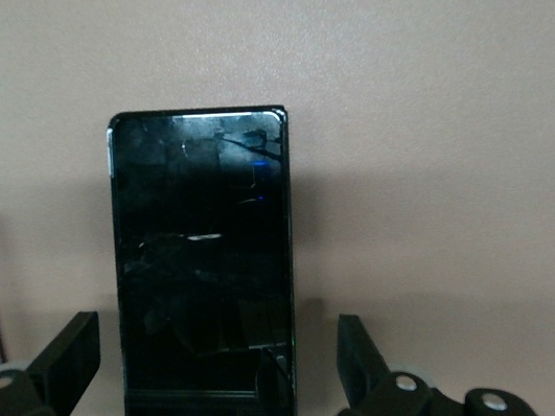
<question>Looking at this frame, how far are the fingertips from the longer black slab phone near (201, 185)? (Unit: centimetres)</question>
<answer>5.7</answer>
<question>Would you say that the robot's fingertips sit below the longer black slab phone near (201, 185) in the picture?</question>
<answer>yes</answer>
